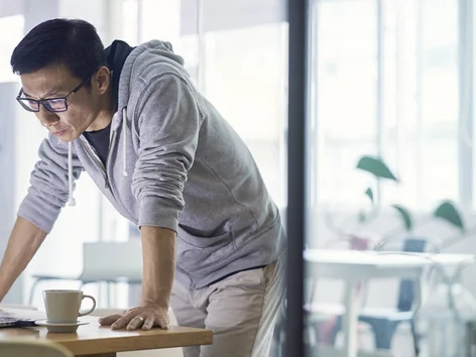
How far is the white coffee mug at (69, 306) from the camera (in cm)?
271.4
